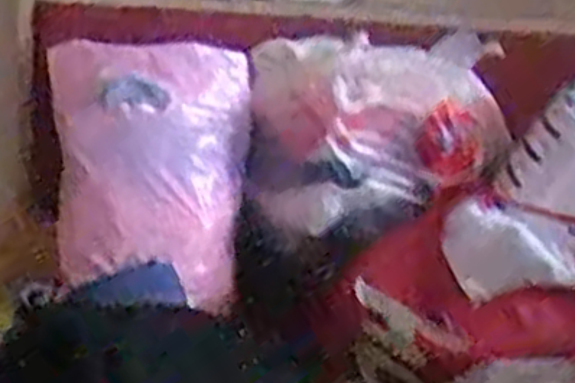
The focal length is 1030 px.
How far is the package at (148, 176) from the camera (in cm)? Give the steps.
Edge pixels: (192, 41), (192, 307)
Real size ≈ 28.5 cm
Size in pixels = 307 − 41 = 266 px
Depth = focal length × real size ÷ size in pixels = 1030 × 28.5 ÷ 266 = 110.4 cm
